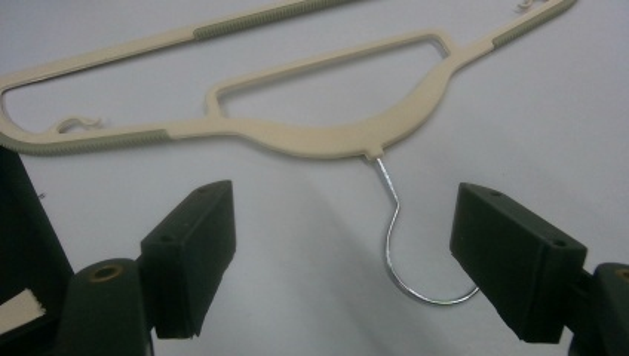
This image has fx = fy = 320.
Give me the range from the camera to pixel (46,63). -> Roughly 0.207 m
Which one is closer to the lens, pixel (494,165) or pixel (571,325), in this image? -> Pixel (571,325)
nearer the camera? pixel (586,91) or pixel (177,306) -> Pixel (177,306)
Which has the lower depth value, pixel (399,260) or pixel (88,169)? -> Pixel (399,260)
how far is pixel (88,169) from pixel (399,260) in real life -> Roughly 0.170 m
